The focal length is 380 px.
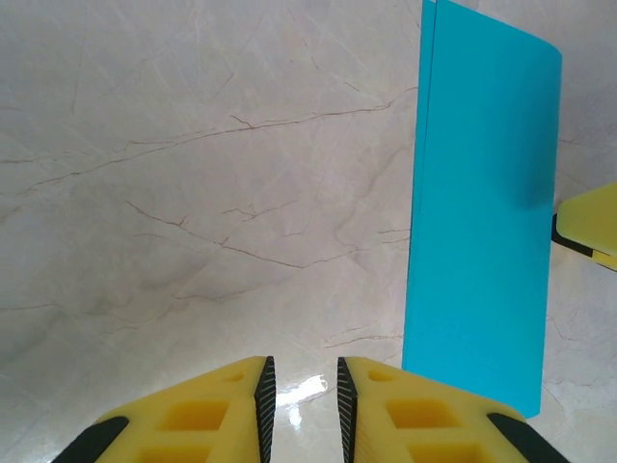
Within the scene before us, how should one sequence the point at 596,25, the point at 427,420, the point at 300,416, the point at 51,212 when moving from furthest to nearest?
the point at 596,25
the point at 300,416
the point at 51,212
the point at 427,420

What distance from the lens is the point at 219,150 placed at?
0.12 meters

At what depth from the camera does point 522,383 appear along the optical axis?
19.5 cm

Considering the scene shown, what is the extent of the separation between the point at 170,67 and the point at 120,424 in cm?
9.7

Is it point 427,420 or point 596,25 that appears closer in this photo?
point 427,420

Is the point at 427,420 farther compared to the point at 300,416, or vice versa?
the point at 300,416

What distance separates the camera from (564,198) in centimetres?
21.2

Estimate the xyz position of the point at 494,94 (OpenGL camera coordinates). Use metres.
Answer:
(0.091, 0.066, -0.179)

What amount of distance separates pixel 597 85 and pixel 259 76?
219 millimetres

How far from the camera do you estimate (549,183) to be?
20.5 centimetres

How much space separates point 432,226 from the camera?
164mm

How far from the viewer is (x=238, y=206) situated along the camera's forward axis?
0.12m

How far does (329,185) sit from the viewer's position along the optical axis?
140mm

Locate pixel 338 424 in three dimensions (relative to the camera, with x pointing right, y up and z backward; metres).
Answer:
(0.014, -0.074, -0.145)

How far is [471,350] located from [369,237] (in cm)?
8.1

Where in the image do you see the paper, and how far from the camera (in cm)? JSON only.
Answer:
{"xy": [482, 222], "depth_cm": 17.7}

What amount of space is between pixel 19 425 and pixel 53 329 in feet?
0.08

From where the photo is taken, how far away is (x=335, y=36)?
0.14m
